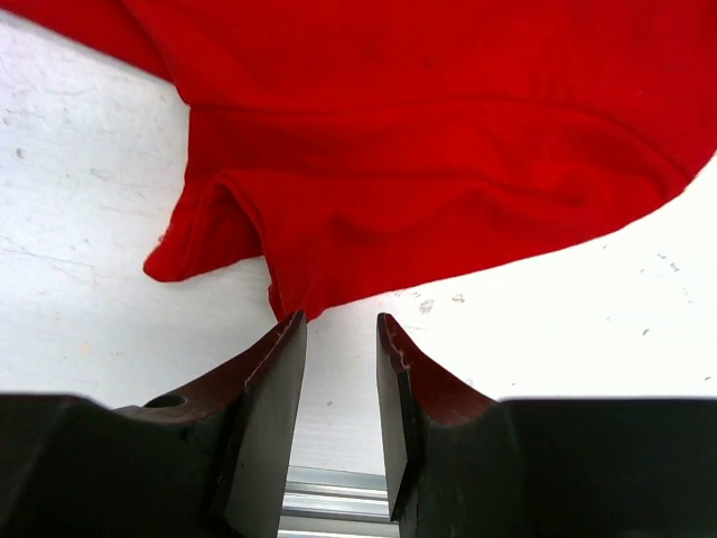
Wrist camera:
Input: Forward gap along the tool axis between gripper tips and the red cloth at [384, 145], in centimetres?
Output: 7.0 centimetres
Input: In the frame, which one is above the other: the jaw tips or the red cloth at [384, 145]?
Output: the red cloth at [384, 145]
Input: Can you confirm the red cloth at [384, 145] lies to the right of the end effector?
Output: yes
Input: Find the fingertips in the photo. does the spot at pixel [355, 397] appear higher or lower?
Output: lower
